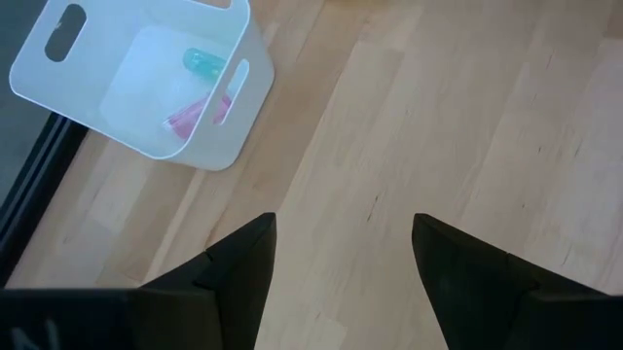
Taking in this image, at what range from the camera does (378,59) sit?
11.37 inches

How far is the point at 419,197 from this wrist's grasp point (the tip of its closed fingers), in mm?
166

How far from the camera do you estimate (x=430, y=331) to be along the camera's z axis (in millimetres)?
236

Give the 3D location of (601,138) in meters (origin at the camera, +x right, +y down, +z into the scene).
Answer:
(0.219, -0.030, 0.238)

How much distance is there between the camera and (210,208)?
29.4 centimetres

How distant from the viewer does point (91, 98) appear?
1.013 ft

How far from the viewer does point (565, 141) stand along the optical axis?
24.3cm

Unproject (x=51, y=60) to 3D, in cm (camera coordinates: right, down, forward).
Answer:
(-23.0, -10.2, 27.2)

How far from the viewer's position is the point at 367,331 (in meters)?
0.245

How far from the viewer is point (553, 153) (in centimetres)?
24.3

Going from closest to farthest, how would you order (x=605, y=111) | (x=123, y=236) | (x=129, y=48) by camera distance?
(x=605, y=111) < (x=123, y=236) < (x=129, y=48)

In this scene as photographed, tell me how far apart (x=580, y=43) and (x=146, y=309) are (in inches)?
13.63

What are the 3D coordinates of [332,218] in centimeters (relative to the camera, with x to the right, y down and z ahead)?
(1.5, 3.4, 26.9)

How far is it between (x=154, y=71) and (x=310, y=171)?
207mm

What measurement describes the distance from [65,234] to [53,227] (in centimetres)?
1.9

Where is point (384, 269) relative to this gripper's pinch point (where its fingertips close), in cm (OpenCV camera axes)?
(4.6, 5.4, 14.2)

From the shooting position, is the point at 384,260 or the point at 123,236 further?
the point at 123,236

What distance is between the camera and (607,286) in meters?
0.219

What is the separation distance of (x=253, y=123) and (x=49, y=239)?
0.249m

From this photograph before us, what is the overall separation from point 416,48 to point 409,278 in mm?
201

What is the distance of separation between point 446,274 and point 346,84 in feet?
0.783

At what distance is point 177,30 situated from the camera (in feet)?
1.105

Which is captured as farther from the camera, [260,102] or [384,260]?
[260,102]

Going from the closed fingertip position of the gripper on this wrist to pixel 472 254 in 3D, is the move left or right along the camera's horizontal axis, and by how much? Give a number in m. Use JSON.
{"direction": "right", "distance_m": 0.027}

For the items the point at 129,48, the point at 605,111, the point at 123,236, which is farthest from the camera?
the point at 129,48

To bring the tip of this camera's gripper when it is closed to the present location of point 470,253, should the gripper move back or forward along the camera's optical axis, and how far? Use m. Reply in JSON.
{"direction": "back", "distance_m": 0.035}

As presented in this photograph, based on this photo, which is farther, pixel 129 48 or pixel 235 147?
pixel 129 48
